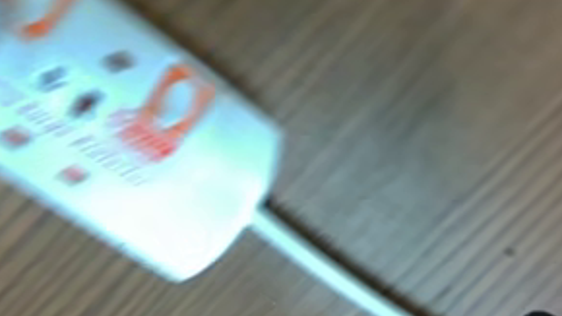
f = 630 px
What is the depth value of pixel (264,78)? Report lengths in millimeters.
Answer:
233
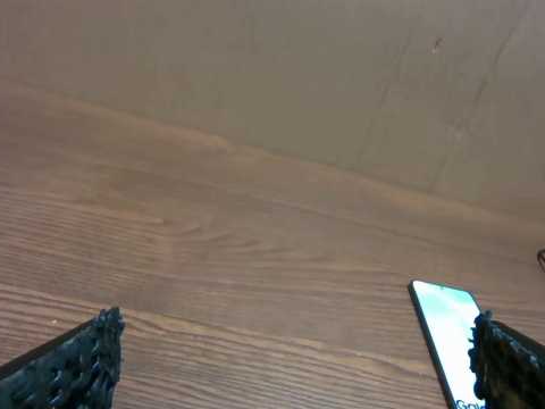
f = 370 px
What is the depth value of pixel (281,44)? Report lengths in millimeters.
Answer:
546
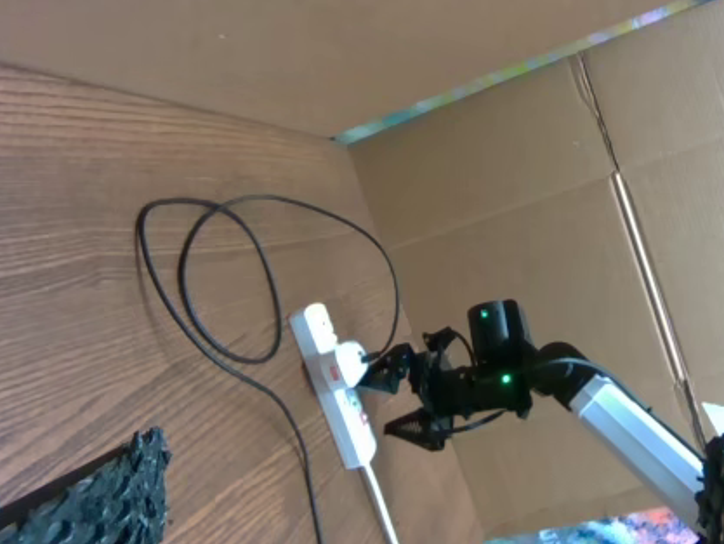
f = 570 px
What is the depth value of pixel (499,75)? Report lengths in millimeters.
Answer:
959
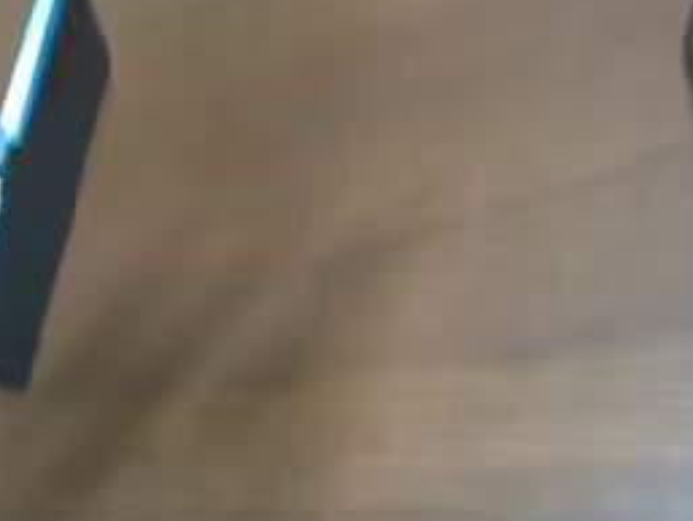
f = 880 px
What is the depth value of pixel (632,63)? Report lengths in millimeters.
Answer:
503
